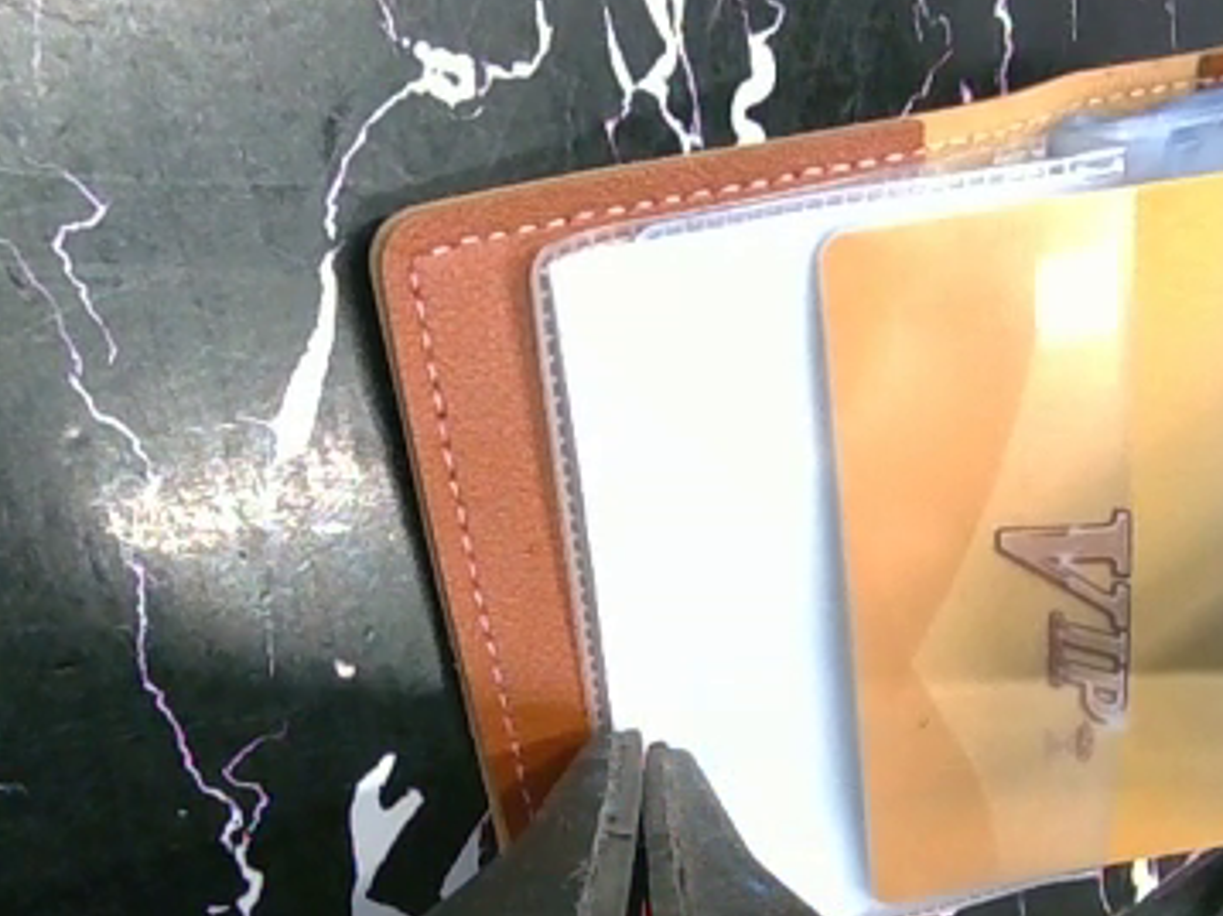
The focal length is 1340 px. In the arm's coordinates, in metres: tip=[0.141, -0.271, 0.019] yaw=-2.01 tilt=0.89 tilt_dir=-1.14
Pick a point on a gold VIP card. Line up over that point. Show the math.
Gold VIP card: pixel (1077, 381)
Where the gripper would land: (638, 776)
Error right in the image ≈ 0.038 m
Error up in the image ≈ 0.044 m
Image right, in the arm's axes = (cos(yaw), sin(yaw)) = (cos(-2.01), sin(-2.01)) = (-0.425, -0.905)
Image up, in the arm's axes = (-sin(yaw), cos(yaw)) = (0.905, -0.425)
Move = error right * image right + error up * image up = 0.038 * (-0.425, -0.905) + 0.044 * (0.905, -0.425) = (0.024, -0.053) m
New position = tip + move = (0.141, -0.271) + (0.024, -0.053) = (0.165, -0.324) m
Length of the move = sqrt(0.024^2 + (-0.053)^2) = 0.058 m
Already lined up (within 0.02 m)? 0.058 >= 0.02, so no
